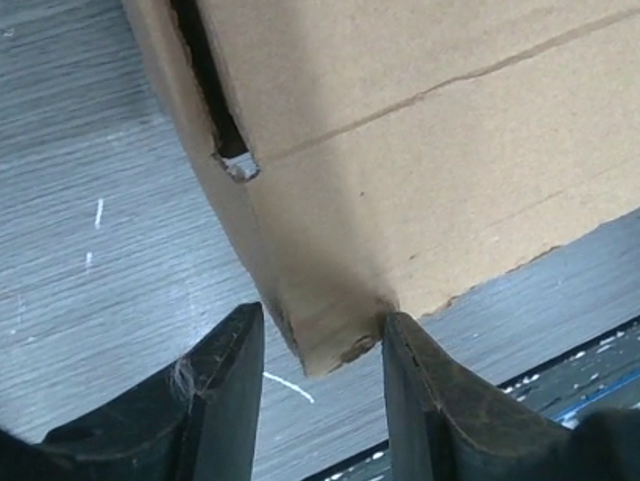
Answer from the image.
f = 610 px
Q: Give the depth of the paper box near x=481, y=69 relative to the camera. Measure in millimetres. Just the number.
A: 121
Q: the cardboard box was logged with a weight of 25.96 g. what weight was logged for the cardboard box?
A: 25.96 g
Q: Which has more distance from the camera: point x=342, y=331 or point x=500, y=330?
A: point x=500, y=330
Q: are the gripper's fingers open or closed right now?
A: open, with a gap between them
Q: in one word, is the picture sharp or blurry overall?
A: blurry
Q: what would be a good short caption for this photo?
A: gripper at a cardboard box corner
